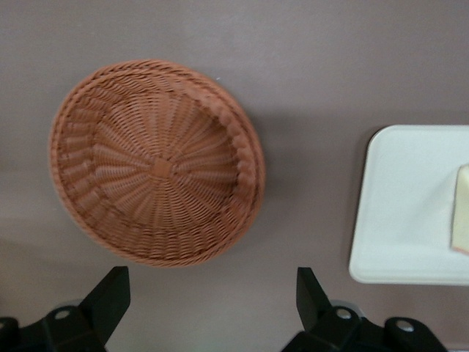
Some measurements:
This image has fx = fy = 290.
Check the wrist cam and decide if the hand goes up or down to aim at the basket at (x=158, y=165).
=> up
Is the gripper more to the left than the basket at (x=158, y=165) is?
=> nope
